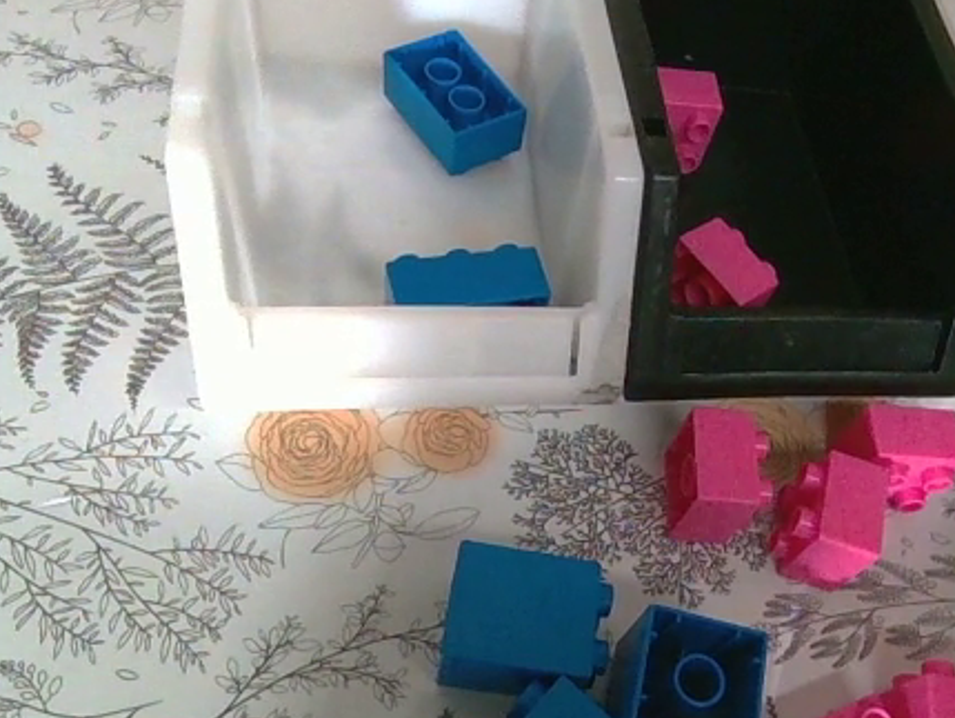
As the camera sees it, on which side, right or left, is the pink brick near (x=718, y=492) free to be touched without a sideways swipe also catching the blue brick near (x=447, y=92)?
right
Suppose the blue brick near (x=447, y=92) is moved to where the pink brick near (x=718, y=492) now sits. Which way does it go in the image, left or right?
right
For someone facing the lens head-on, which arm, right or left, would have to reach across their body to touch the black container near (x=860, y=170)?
right
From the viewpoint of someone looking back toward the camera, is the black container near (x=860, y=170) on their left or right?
left
